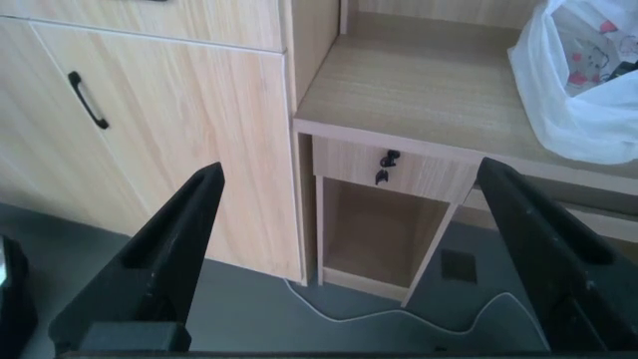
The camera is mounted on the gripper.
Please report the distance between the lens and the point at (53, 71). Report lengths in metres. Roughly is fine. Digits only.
0.56
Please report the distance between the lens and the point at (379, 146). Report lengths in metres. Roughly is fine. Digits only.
0.50
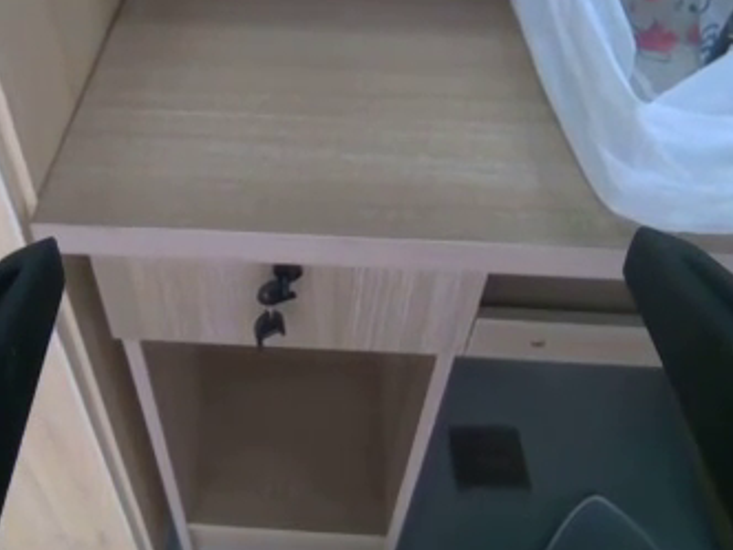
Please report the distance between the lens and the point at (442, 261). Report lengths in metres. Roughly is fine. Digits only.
0.47
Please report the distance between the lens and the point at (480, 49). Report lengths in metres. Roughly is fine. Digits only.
0.61
